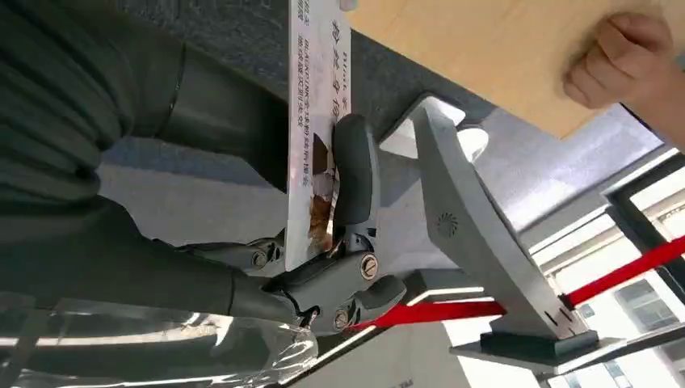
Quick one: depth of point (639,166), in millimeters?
Around 2659 mm
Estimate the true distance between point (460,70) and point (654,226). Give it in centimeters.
Around 347.3 cm
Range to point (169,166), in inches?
Around 54.3 in
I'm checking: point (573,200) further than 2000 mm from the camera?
Yes
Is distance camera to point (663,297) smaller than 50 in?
No
